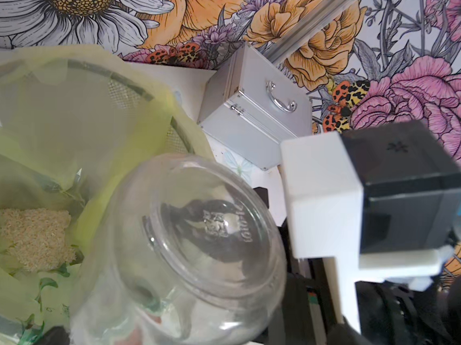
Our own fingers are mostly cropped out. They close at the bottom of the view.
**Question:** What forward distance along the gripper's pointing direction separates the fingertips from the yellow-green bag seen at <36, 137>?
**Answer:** about 190 millimeters

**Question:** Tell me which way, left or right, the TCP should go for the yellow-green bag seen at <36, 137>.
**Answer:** left

